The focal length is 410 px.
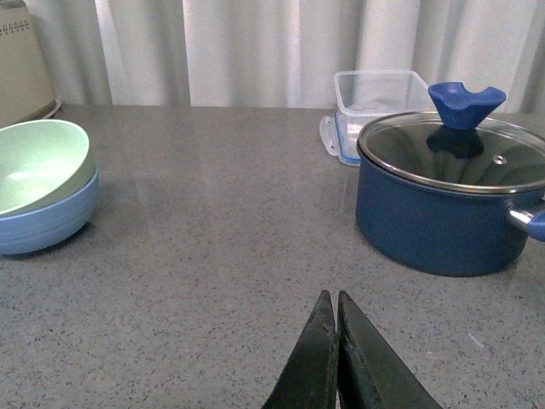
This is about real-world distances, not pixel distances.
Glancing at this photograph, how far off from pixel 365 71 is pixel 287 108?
15.4 centimetres

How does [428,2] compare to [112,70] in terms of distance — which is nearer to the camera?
[428,2]

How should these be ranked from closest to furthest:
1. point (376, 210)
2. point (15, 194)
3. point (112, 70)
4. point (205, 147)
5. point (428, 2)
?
1. point (376, 210)
2. point (15, 194)
3. point (205, 147)
4. point (428, 2)
5. point (112, 70)

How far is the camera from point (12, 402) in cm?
25.5

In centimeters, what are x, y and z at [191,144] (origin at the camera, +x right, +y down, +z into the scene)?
(-12.0, -8.9, 60.9)

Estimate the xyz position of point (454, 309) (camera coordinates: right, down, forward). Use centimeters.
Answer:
(14.1, 8.1, 30.8)

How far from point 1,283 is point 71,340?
10.7cm

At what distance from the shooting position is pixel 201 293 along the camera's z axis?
332 millimetres

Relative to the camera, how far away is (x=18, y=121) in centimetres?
65.3

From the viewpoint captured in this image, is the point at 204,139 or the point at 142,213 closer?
the point at 142,213

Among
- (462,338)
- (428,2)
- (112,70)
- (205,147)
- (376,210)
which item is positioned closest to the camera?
(462,338)

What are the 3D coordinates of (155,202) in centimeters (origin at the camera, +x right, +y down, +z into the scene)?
(-13.1, -0.2, 46.2)

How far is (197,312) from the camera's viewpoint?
1.030 ft

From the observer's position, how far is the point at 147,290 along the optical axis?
33.7cm

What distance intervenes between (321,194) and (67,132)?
10.78 inches

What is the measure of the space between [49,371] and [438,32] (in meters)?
0.717

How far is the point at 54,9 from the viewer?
710 mm

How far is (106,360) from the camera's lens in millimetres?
278

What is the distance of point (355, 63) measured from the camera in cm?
71.7

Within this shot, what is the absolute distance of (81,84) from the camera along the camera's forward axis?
2.600 feet

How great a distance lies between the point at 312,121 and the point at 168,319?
45.6 centimetres

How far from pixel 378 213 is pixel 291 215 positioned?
0.348 ft

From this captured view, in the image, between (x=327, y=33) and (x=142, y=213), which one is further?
(x=327, y=33)
